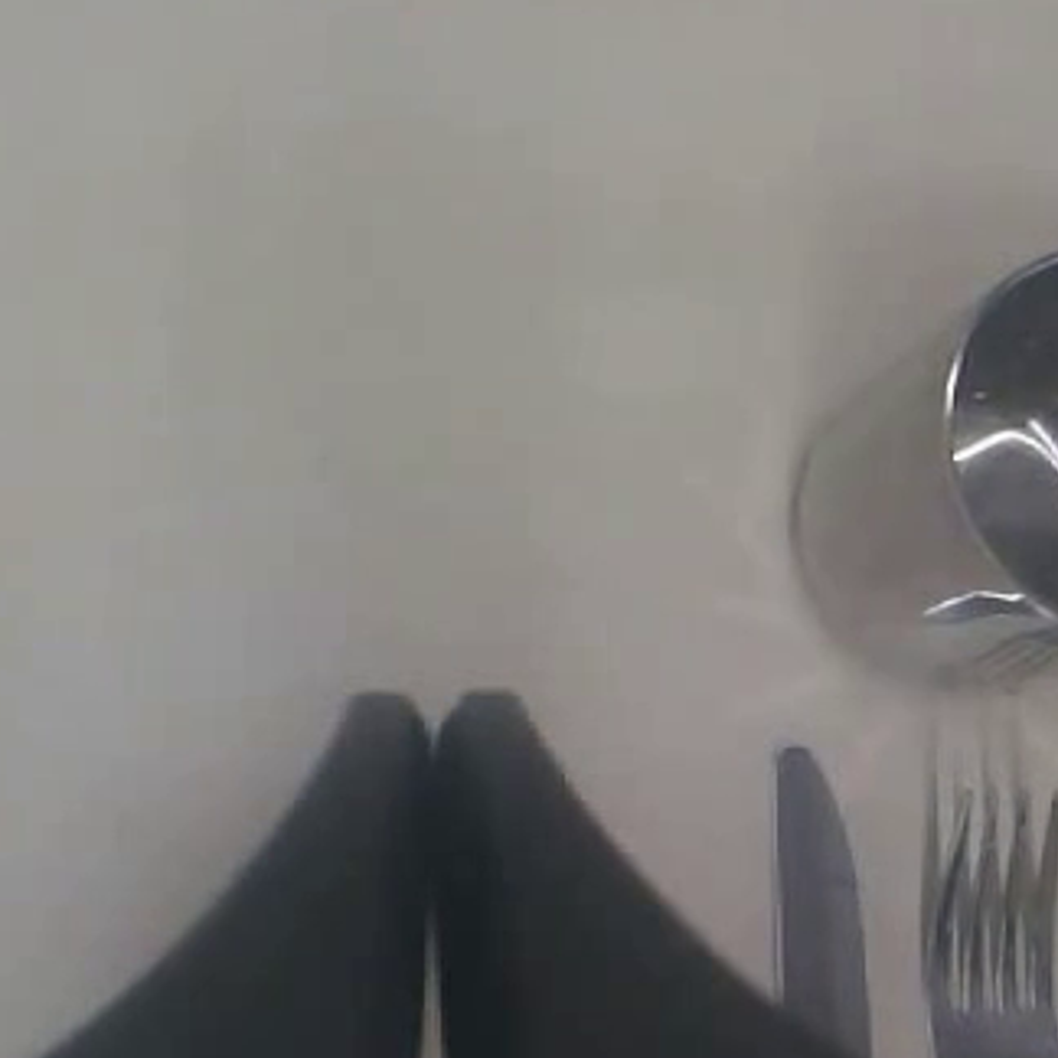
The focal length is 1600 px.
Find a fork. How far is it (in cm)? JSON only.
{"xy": [991, 902], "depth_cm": 31.5}
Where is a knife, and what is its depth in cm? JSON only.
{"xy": [824, 991], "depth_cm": 30.8}
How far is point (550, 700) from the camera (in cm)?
31.8
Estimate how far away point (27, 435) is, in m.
0.322
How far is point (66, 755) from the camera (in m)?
0.306
